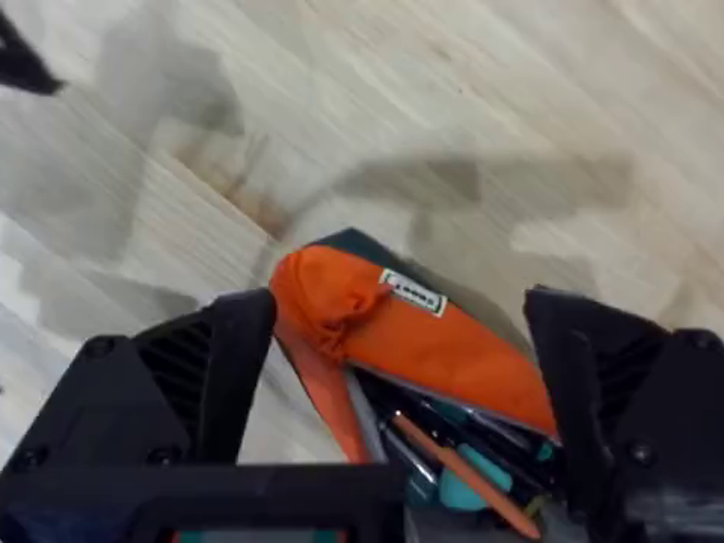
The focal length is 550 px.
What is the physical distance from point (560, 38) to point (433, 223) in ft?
0.422

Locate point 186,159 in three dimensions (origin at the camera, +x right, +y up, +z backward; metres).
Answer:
(-0.103, 0.066, -0.330)

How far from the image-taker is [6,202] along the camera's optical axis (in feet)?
1.118

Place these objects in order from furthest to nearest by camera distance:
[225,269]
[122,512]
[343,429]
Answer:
[225,269]
[343,429]
[122,512]

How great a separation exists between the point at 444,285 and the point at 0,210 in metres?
0.268

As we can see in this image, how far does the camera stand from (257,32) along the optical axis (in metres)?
0.320

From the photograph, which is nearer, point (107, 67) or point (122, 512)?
point (122, 512)

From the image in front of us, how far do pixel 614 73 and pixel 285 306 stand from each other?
8.98 inches

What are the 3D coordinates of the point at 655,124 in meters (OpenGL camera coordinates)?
(0.170, 0.085, -0.309)

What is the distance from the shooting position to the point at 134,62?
12.87 inches

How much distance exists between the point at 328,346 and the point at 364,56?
0.177m

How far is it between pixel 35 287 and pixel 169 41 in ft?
0.550

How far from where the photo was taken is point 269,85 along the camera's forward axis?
32.3 cm

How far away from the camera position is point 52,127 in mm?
334

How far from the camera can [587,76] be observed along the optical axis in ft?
1.015

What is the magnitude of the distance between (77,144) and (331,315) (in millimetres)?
202

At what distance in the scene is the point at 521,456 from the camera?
1.009 feet

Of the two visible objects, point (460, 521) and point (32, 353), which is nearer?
point (460, 521)

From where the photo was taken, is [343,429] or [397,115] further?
[397,115]

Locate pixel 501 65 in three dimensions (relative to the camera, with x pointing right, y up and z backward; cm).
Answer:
(8.0, 11.9, -31.2)

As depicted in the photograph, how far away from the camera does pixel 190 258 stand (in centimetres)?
33.7

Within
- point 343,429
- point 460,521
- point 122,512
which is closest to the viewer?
point 122,512

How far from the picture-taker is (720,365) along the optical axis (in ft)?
0.383
